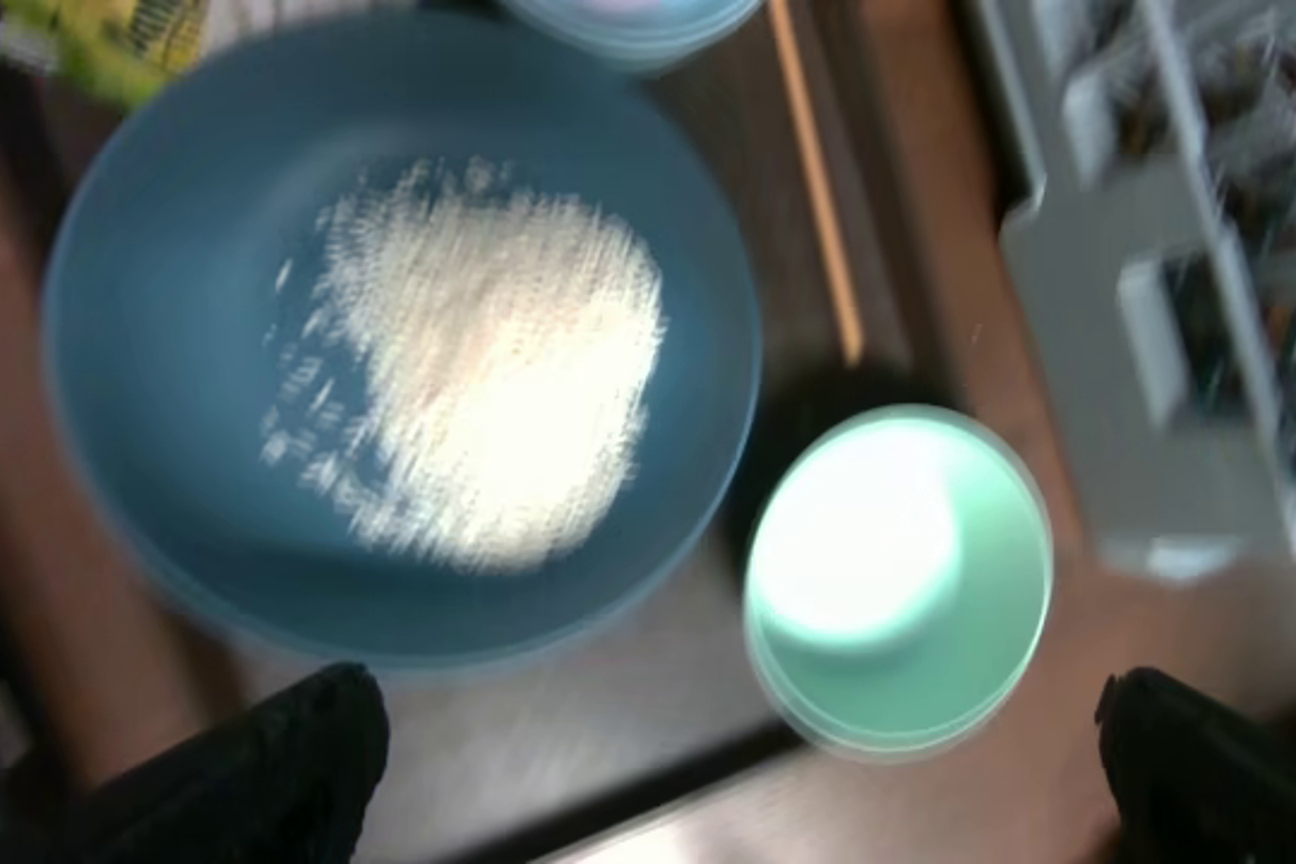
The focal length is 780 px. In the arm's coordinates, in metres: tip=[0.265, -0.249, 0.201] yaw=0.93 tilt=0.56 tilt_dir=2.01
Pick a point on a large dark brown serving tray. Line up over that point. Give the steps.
Large dark brown serving tray: pixel (548, 747)
Spot straight below the gripper: (584, 541)
Gap right in the image: about -0.011 m
Gap up in the image: about -0.077 m
Image right, in the arm's axes = (cos(yaw), sin(yaw)) = (cos(0.93), sin(0.93)) = (0.598, 0.802)
Image up, in the arm's axes = (-sin(yaw), cos(yaw)) = (-0.802, 0.598)
Move = gap right * image right + gap up * image up = -0.011 * (0.598, 0.802) + (-0.077) * (-0.802, 0.598) = (0.055, -0.055) m
New position = tip + move = (0.265, -0.249) + (0.055, -0.055) = (0.320, -0.304) m
Length of the move = sqrt(0.055^2 + (-0.055)^2) = 0.078 m
Lined up to begin with (within 0.02 m)? 0.078 >= 0.02, so no
